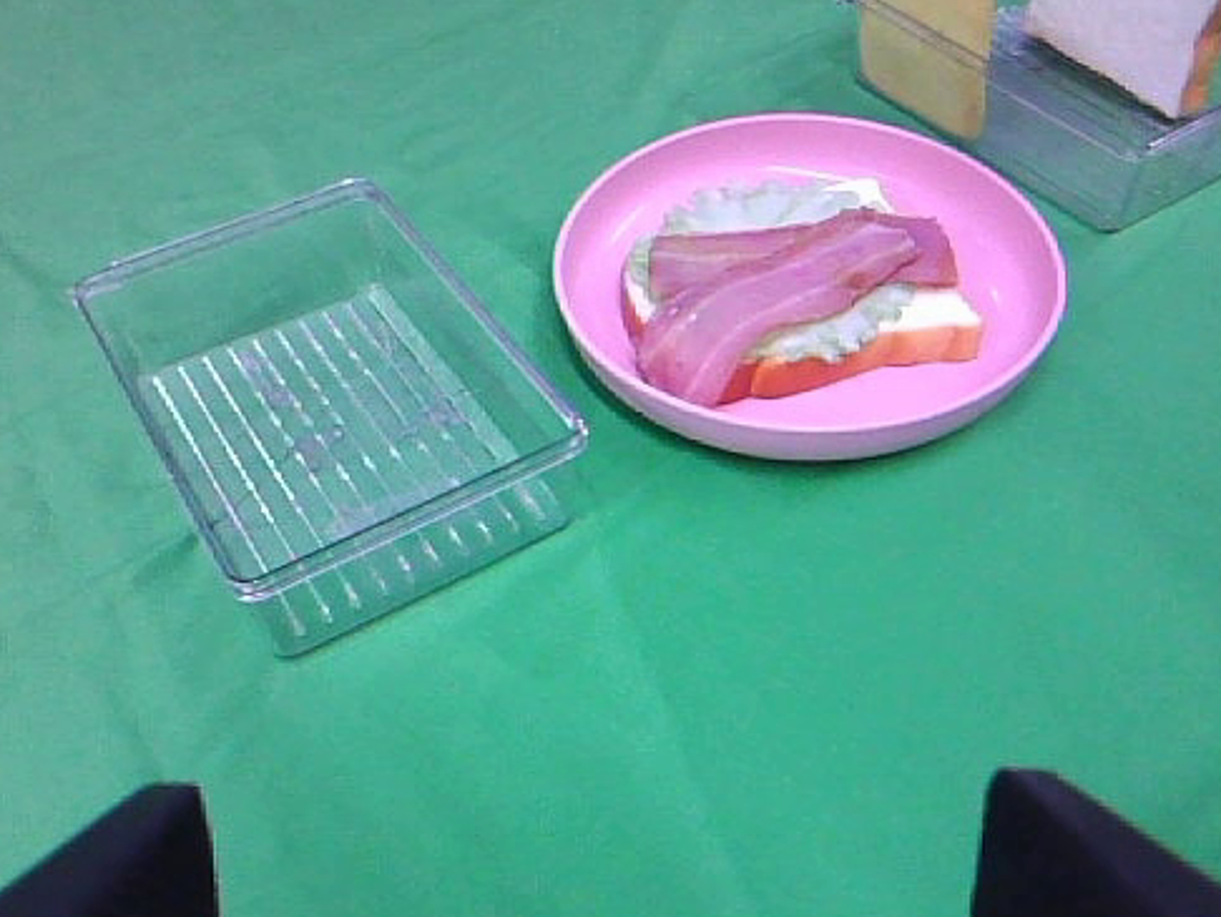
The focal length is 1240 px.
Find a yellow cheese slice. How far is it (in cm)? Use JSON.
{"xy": [928, 64], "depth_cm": 60.9}
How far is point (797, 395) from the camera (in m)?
0.505
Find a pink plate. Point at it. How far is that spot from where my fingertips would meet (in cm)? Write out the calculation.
Where the fingertips would meet: at (589, 864), depth ≈ 12.1 cm
Pink plate: at (883, 410), depth ≈ 49.8 cm
Ahead = object depth - fingertip depth = 49.8 - 12.1 = 37.7 cm
Right of the fingertips ≈ 11.8 cm
Down from the fingertips ≈ -8.3 cm
Total distance = √(ahead² + right² + down²) = √(37.7² + 11.8² + (-8.3)²) = 40.4 cm
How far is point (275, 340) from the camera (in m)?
0.545
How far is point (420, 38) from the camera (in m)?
0.711
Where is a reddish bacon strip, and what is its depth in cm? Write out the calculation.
Position in the image: (692, 342)
Edge pixels: (650, 381), (872, 221)
Apparent size = √((872 - 650)² + (381 - 221)²) = 274 px
Real size ≈ 11.9 cm
Depth = focal length × real size / apparent size = 1240 × 11.9 / 274 = 53.9 cm
